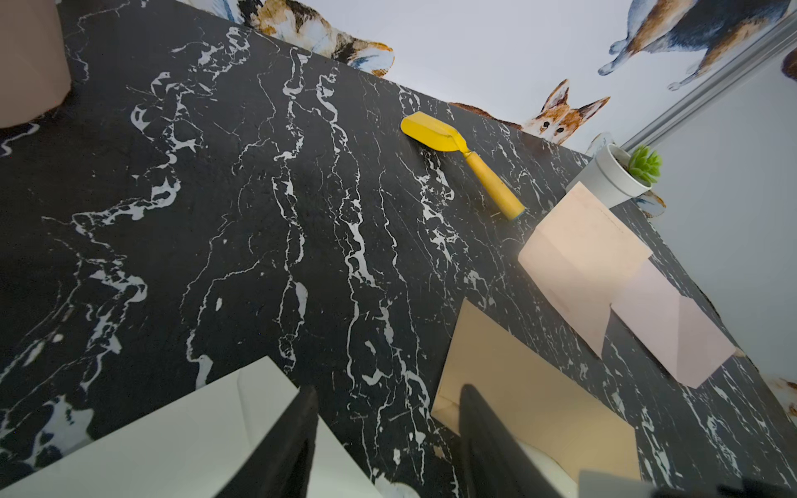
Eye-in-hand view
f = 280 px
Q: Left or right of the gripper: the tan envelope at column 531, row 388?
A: right
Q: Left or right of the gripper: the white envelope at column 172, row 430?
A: left
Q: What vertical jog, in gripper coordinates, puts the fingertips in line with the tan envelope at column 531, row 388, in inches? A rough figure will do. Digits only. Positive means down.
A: 6
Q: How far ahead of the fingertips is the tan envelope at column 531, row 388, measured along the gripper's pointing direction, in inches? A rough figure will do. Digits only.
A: 4
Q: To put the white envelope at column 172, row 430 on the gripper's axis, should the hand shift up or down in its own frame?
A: down
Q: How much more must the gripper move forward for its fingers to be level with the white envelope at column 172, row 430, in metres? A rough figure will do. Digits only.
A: 0.02
